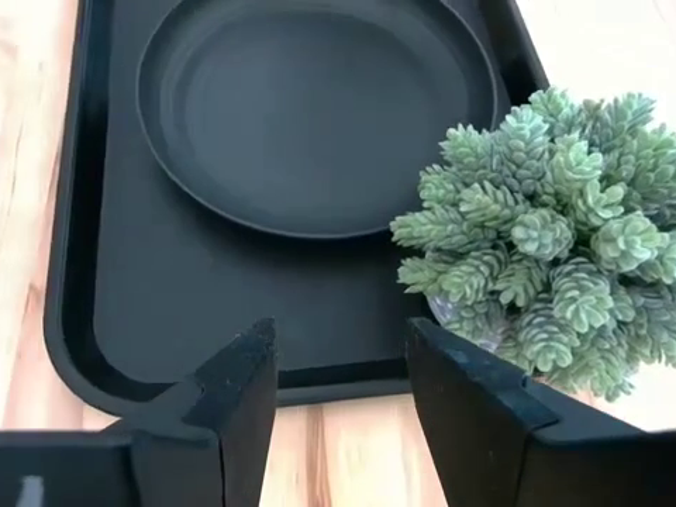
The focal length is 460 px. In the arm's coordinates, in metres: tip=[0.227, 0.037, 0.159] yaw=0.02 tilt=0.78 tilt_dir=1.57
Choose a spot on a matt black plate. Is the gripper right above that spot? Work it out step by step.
Matt black plate: pixel (306, 93)
Going straight down, the gripper lands at: (318, 405)
Offset right in the picture ≈ -0.007 m
Offset up in the picture ≈ 0.231 m
Picture right, in the arm's axes = (cos(yaw), sin(yaw)) = (cos(0.02), sin(0.02)) = (1.000, 0.020)
Picture up, in the arm's axes = (-sin(yaw), cos(yaw)) = (-0.020, 1.000)
Move = offset right · picture right + offset up · picture up = -0.007 · (1.000, 0.020) + 0.231 · (-0.020, 1.000) = (-0.012, 0.231) m
Goal = tip + move = (0.227, 0.037) + (-0.012, 0.231) = (0.215, 0.268) m
Length of the move = √((-0.012)² + 0.231²) = 0.231 m
Lined up (within 0.02 m)? 0.231 ≥ 0.02, so no
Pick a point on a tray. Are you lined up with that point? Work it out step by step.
Tray: pixel (165, 275)
Going straight down, the gripper lands at: (318, 405)
Offset right in the picture ≈ -0.097 m
Offset up in the picture ≈ 0.081 m
Picture right, in the arm's axes = (cos(yaw), sin(yaw)) = (cos(0.02), sin(0.02)) = (1.000, 0.020)
Picture up, in the arm's axes = (-sin(yaw), cos(yaw)) = (-0.020, 1.000)
Move = offset right · picture right + offset up · picture up = -0.097 · (1.000, 0.020) + 0.081 · (-0.020, 1.000) = (-0.099, 0.079) m
Goal = tip + move = (0.227, 0.037) + (-0.099, 0.079) = (0.128, 0.116) m
Length of the move = √((-0.099)² + 0.079²) = 0.127 m
Lined up (within 0.02 m)? 0.127 ≥ 0.02, so no
